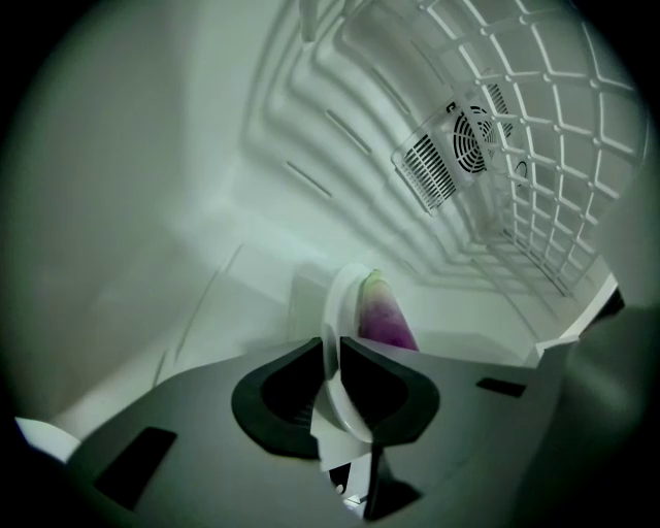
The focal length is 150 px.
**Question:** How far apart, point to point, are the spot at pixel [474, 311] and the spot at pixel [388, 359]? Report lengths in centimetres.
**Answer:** 22.9 centimetres

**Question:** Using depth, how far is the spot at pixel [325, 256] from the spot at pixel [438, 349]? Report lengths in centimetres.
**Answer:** 23.6 centimetres

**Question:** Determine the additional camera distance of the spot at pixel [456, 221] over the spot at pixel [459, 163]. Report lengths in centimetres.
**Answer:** 5.7 centimetres

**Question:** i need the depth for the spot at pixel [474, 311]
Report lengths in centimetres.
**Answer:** 18.9 centimetres

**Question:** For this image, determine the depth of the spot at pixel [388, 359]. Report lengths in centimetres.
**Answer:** 7.0 centimetres

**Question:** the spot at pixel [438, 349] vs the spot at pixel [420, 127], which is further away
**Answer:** The spot at pixel [438, 349]

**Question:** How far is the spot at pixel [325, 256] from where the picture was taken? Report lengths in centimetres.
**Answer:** 20.3 centimetres

